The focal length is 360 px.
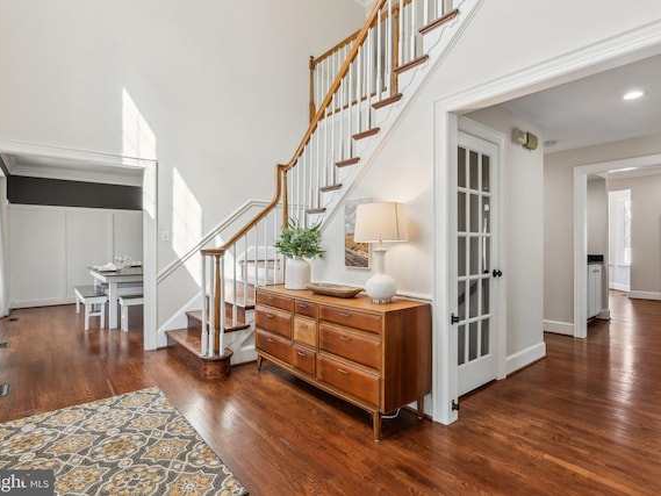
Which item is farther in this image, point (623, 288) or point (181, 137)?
point (623, 288)

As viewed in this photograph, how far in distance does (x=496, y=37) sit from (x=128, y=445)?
3.34 metres

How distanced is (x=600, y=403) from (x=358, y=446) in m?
1.97

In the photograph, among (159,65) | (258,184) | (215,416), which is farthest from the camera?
(258,184)

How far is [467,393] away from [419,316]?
103 centimetres

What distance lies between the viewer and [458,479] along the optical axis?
6.15ft

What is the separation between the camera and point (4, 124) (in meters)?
3.55

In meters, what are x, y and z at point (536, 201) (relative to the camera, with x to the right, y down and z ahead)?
(2.18, -0.49, 3.73)

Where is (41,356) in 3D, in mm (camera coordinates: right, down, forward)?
(-3157, 1183, 4090)

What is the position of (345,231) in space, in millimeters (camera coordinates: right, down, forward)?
(140, -145, 3233)

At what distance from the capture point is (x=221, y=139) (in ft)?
15.9

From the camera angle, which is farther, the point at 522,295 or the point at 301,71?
the point at 301,71

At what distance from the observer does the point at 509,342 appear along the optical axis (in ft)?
11.1

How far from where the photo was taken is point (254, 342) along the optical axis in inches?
146

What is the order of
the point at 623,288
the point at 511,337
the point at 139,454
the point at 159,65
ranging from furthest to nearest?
the point at 623,288
the point at 159,65
the point at 511,337
the point at 139,454

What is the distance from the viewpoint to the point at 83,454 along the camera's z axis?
2171mm

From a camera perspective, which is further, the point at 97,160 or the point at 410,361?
the point at 97,160

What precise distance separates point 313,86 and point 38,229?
590 centimetres

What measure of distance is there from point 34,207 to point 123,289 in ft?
10.9

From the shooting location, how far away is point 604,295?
5.84 meters

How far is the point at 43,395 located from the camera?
9.99ft

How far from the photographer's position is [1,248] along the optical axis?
5.95 m

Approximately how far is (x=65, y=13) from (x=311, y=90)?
119 inches
